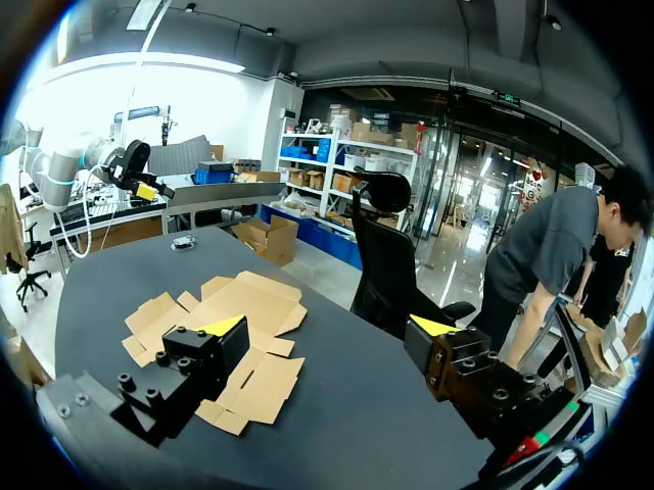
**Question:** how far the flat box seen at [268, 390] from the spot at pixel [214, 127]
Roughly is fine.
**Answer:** Just about 3.6 m.

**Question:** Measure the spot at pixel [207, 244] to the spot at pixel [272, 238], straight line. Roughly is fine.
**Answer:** Straight line: 1.2 m.

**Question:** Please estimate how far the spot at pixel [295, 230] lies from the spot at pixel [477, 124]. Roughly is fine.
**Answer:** Approximately 3.6 m.

